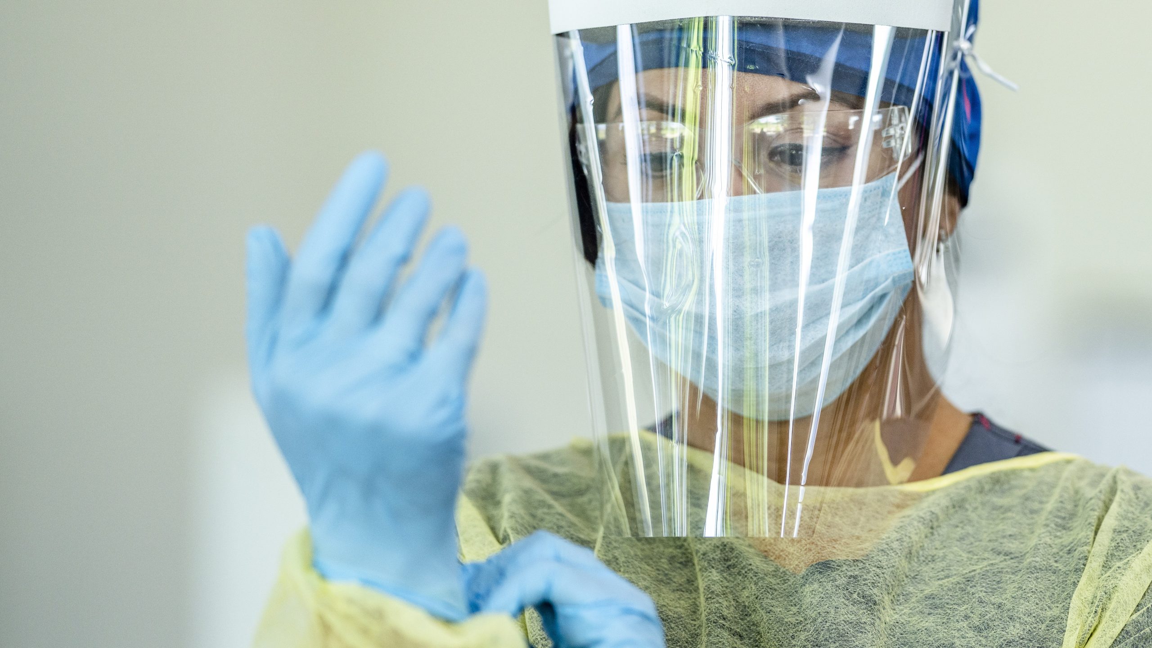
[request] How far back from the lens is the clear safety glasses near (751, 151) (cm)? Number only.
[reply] 59.4
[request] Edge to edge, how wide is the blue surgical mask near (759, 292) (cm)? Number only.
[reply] 14.3
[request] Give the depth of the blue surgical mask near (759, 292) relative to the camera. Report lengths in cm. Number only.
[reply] 58.7
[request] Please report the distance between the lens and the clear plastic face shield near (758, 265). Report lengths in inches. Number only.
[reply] 23.1
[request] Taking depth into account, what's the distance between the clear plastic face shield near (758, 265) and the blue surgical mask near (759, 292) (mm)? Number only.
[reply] 12
